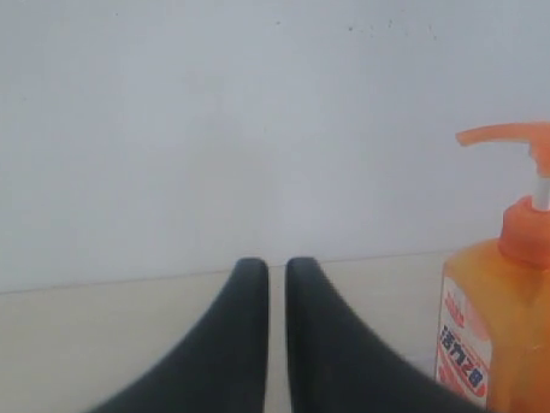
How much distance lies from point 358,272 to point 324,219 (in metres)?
0.075

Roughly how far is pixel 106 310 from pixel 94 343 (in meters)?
0.051

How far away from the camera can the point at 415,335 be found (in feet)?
2.017

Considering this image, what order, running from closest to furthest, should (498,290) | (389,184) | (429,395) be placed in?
(429,395) → (498,290) → (389,184)

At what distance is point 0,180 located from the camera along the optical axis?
0.626 m

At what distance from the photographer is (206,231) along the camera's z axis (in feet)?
2.251

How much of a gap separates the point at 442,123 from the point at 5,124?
46.3 cm

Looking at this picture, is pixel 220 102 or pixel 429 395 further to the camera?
pixel 220 102

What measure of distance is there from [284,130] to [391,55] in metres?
0.138

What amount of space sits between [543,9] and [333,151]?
263mm

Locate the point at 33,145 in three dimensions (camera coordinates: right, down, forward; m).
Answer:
(-0.249, -0.064, 0.613)

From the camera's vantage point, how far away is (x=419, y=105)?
0.645 m

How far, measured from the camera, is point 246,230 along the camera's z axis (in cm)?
69.2

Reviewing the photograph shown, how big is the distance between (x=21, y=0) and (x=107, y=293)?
1.049ft

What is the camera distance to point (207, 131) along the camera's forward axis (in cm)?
62.9

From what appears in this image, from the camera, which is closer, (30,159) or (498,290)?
(498,290)

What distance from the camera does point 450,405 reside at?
2.85 inches

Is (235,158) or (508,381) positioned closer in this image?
(508,381)

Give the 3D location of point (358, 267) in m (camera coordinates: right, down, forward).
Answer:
(0.100, 0.073, 0.717)

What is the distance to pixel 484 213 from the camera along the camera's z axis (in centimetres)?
72.2

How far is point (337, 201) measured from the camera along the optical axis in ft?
2.262

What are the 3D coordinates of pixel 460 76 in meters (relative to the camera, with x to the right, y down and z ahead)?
(0.201, -0.141, 0.635)

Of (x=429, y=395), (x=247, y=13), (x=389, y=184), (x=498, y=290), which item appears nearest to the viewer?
(x=429, y=395)
